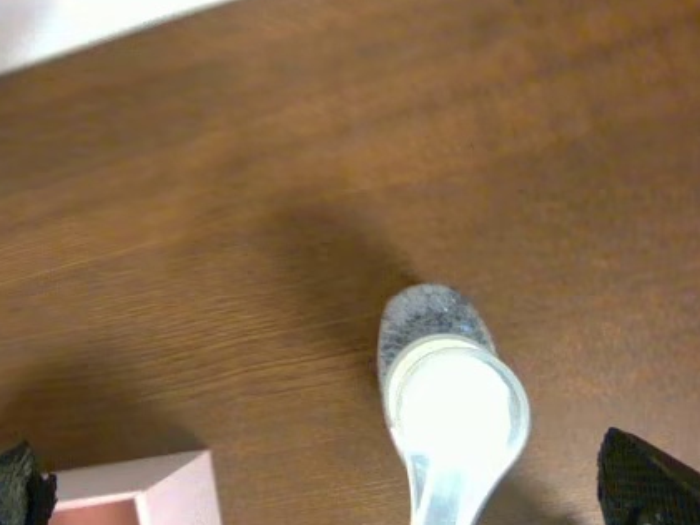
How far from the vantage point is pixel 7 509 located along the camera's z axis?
0.241 ft

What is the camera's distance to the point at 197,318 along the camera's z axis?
32.8 cm

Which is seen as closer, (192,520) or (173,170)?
(192,520)

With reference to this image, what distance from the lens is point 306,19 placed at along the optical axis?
0.35 meters

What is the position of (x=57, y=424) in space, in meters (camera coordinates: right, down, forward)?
(-0.185, 0.103, 0.321)

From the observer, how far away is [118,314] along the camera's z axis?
33.1cm

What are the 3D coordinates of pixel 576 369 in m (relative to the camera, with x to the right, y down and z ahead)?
(0.123, 0.059, 0.308)

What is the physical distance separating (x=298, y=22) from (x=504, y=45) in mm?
129

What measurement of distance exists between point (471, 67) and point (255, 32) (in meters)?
0.14

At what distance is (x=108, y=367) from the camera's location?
326mm

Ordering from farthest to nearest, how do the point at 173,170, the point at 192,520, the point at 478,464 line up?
1. the point at 173,170
2. the point at 192,520
3. the point at 478,464

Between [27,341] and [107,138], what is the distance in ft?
0.47

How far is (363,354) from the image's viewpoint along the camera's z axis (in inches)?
12.49

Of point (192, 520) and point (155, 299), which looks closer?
point (192, 520)

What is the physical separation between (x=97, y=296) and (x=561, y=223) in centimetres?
28.6

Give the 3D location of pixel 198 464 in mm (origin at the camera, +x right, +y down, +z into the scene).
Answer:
(-85, 114, 294)

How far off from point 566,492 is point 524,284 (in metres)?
0.11

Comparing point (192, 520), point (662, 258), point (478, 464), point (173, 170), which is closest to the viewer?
point (478, 464)

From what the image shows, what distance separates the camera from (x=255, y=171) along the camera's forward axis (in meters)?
0.34

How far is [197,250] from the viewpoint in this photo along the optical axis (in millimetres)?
334

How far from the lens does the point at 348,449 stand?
310 mm

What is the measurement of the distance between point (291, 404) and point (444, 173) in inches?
6.47
